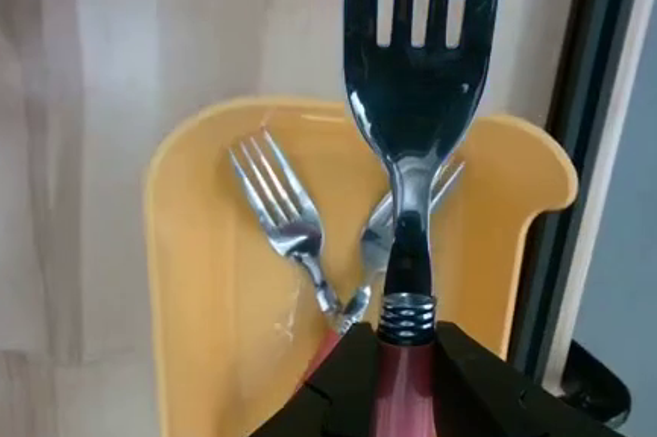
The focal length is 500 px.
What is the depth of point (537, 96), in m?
0.243
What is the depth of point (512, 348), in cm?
26.0
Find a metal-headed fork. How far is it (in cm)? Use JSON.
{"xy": [286, 210], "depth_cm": 22.9}
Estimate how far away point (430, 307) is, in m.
0.096
